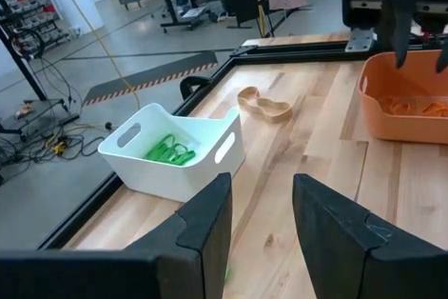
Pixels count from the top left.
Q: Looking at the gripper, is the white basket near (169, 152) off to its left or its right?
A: left
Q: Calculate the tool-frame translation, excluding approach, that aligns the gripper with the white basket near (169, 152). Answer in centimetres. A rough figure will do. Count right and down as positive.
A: (-12, 16)
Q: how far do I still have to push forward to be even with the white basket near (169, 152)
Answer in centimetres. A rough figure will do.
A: 40
